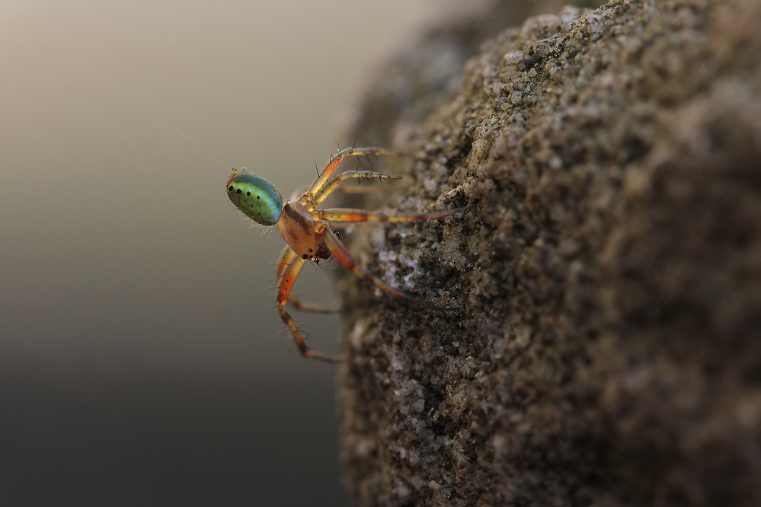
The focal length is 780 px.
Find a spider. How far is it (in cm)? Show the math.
Location: (316, 230)
Edge pixels: (245, 170), (419, 305)
Size in the image = sqrt((419 - 245)^2 + (305 - 170)^2) = 220 px
Physical size ≈ 1.2 cm
Depth = focal length * physical size / size in the image = 780 * 1.2 / 220 = 4.3 cm
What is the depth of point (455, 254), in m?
0.035
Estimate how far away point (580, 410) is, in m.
0.029
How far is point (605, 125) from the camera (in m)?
0.029
